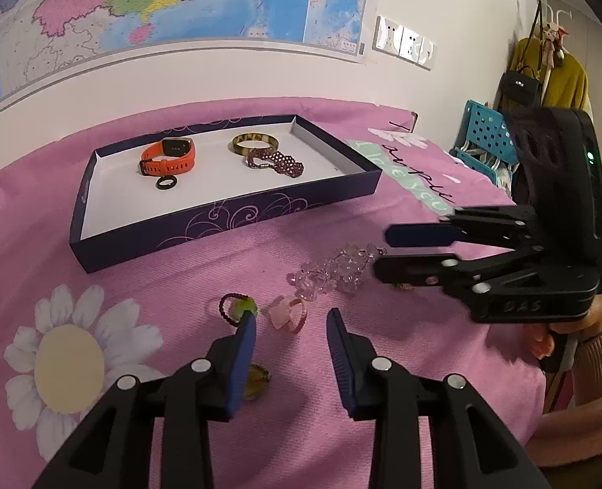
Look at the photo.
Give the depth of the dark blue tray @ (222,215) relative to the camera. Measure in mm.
190 mm
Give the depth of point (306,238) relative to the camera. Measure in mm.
212 mm
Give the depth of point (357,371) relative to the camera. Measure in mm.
76 mm
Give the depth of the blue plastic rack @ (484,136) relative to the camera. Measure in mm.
744 mm
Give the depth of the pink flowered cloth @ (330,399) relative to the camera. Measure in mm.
121 mm
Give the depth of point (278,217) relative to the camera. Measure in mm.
226 mm
